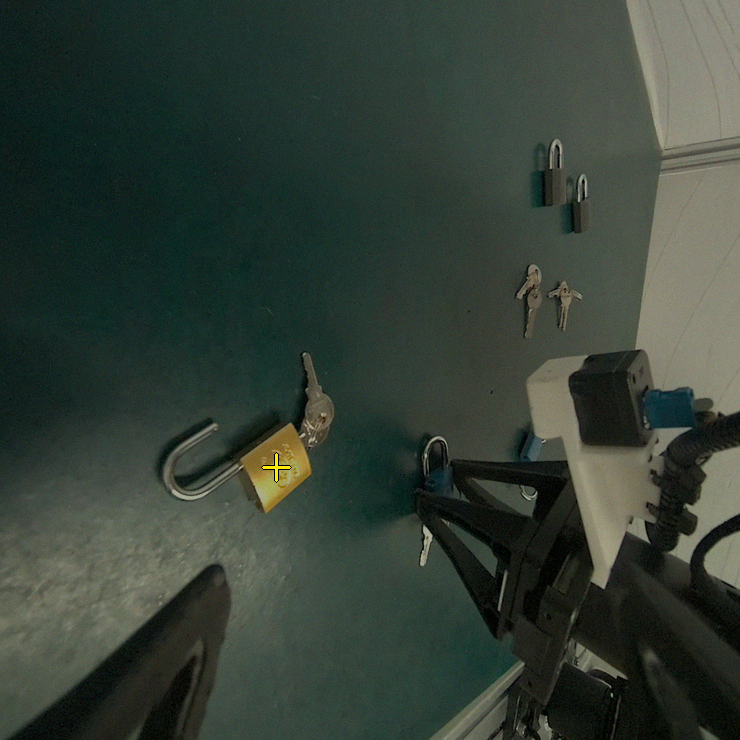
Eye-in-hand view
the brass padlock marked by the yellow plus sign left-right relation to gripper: left
